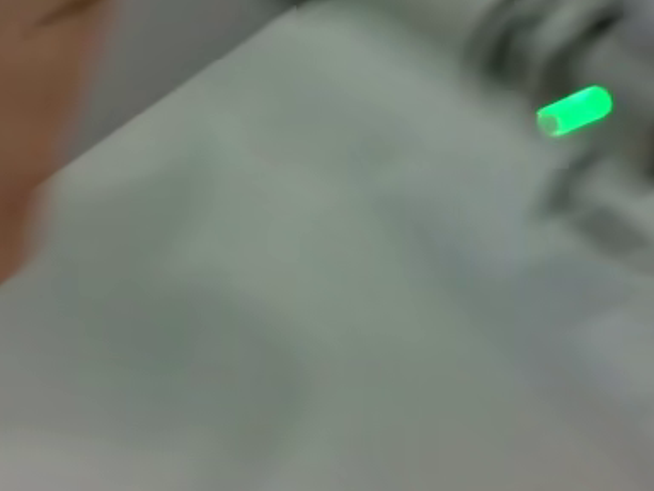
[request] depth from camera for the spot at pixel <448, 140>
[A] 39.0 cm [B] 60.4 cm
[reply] B
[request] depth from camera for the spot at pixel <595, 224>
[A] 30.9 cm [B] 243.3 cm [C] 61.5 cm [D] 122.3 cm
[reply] C
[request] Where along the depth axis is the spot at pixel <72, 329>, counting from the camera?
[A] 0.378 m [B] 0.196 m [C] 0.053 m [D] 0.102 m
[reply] A
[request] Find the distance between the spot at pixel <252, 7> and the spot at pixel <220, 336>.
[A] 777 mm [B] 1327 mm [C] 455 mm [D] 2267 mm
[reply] C
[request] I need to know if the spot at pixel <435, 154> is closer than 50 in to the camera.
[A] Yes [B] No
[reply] A
